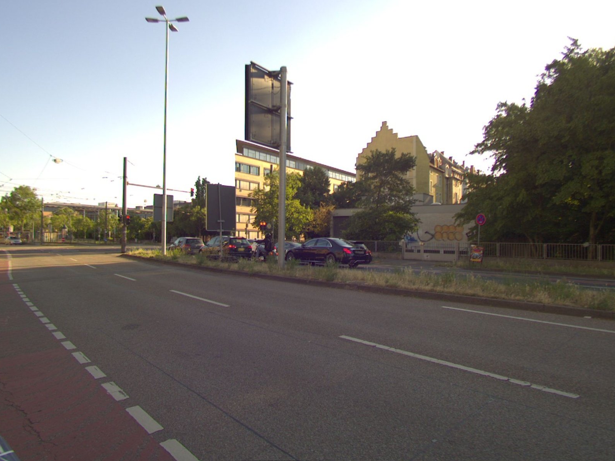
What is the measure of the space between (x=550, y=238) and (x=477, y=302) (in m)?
22.5

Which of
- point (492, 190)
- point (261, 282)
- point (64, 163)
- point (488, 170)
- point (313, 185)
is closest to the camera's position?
point (261, 282)

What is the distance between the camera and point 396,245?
30.8 m

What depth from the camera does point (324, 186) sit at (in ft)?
185

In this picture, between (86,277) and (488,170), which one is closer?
(86,277)

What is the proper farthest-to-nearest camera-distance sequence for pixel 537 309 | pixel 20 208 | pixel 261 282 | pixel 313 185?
pixel 20 208 → pixel 313 185 → pixel 261 282 → pixel 537 309

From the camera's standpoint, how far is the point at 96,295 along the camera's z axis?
372 inches

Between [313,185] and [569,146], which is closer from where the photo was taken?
[569,146]

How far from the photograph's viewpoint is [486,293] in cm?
869

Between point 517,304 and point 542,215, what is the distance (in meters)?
18.1

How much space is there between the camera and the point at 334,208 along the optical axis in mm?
56465

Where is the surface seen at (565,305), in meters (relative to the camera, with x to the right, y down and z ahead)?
(4.81, 1.36, 7.61)

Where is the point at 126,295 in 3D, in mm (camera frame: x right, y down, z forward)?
(-4710, 1635, 9683)

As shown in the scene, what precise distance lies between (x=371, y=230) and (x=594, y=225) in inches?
546

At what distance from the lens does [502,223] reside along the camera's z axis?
87.3 ft

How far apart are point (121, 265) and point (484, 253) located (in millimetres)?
19526

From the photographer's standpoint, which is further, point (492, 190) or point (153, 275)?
point (492, 190)

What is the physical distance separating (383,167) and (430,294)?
76.8ft

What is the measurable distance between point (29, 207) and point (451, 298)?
84847 millimetres

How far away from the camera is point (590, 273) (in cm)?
1855

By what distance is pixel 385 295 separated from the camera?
9603 mm

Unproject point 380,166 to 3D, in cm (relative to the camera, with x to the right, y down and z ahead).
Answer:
(593, -507, 3184)

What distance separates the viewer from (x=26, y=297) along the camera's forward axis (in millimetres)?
9131
